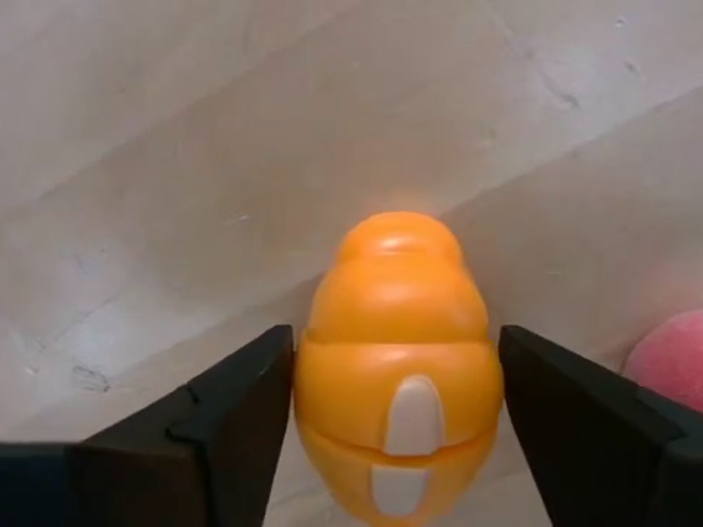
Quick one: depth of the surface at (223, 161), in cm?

Around 10.1 cm

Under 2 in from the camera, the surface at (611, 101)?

Nope

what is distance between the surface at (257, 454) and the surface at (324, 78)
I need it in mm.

Around 71 mm

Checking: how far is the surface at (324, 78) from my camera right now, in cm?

Around 9.4 cm

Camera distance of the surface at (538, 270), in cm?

Around 10.8 cm

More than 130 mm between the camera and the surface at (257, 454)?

Nope

